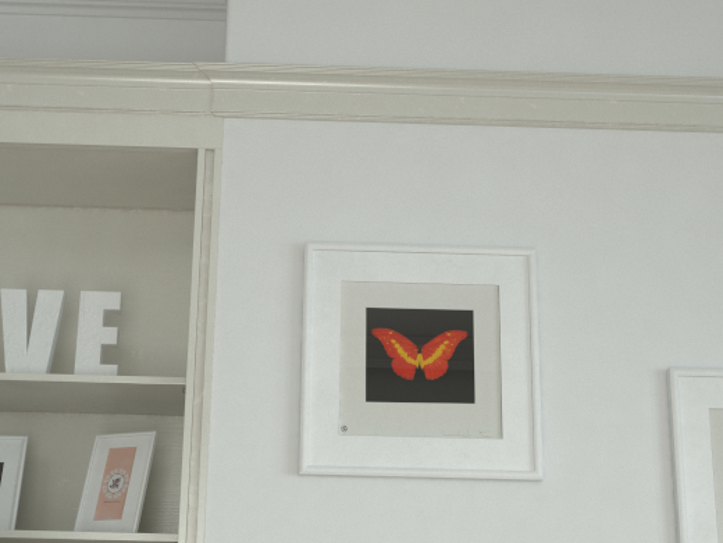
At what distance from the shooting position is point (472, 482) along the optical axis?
8.23ft

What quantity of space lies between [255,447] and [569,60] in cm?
113

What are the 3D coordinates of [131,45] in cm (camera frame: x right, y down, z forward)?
(-60, -59, 321)

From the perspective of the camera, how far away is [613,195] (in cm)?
272

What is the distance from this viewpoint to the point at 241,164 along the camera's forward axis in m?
2.69

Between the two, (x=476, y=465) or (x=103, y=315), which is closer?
(x=476, y=465)

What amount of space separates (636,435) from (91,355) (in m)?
1.17

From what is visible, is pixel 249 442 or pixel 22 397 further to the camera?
pixel 22 397

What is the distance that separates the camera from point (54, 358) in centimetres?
292

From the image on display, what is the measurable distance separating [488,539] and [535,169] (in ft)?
2.68

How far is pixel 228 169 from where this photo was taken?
2.69 meters

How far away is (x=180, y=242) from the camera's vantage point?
3028 mm

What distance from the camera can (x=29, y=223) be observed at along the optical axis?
3.02 metres

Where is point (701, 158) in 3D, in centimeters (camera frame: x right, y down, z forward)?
(75, -25, 277)

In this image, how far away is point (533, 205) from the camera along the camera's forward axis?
8.88 ft

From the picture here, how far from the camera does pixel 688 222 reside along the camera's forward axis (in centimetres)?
272

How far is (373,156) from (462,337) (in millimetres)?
451

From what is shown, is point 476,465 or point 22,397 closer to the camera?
point 476,465

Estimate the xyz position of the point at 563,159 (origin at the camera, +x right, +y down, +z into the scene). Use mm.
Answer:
(445, -246, 2744)

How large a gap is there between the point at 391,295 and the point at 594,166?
1.80 feet

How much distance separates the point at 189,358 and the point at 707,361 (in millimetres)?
1086
